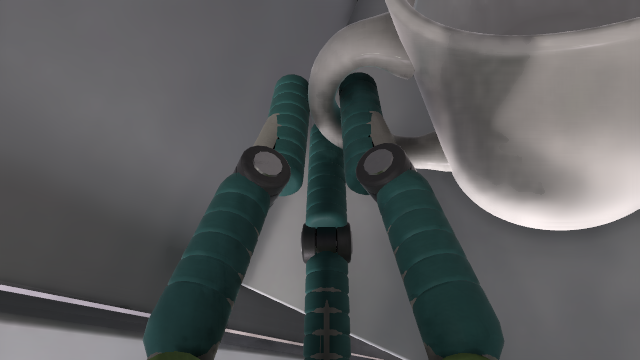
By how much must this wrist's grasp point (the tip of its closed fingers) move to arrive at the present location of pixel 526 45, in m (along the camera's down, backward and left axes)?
(-0.001, 0.070, -0.032)

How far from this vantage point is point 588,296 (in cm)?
13.7

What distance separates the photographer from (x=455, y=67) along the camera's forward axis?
0.235ft

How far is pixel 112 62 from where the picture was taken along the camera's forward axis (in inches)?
5.87

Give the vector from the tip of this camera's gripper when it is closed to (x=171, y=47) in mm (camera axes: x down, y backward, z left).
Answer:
(-43, -41, 74)

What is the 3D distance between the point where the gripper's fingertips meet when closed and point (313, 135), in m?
0.011

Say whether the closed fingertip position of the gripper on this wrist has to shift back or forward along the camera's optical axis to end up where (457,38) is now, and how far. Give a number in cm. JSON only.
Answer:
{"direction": "back", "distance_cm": 6.3}

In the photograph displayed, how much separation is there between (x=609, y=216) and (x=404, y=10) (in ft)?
0.316

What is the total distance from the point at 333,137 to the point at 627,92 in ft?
0.260

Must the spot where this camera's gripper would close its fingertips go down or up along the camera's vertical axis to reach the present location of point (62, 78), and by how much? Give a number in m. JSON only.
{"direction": "up", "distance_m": 0.018}

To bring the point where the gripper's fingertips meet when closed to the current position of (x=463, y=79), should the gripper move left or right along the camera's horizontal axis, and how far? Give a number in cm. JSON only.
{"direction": "right", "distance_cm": 2.8}

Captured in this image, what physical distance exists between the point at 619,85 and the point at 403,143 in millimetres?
83

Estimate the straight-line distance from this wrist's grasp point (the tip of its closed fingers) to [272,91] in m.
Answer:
0.114

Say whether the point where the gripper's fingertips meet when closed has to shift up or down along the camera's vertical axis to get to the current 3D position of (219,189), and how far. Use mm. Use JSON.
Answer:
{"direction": "down", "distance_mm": 24}

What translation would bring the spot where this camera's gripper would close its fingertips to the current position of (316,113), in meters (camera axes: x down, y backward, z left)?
(0.000, 0.015, 0.003)

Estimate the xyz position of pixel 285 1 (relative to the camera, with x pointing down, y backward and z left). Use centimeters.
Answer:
(-11.6, -22.8, 2.2)

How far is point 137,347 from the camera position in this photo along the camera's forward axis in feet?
0.523

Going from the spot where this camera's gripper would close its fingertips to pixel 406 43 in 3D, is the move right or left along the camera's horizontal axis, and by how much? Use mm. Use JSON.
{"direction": "right", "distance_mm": 19}

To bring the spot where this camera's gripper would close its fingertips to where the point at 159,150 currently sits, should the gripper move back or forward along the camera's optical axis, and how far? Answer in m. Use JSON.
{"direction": "forward", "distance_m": 0.044}

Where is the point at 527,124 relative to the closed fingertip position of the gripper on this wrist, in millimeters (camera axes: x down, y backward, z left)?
(9, 53, -43)
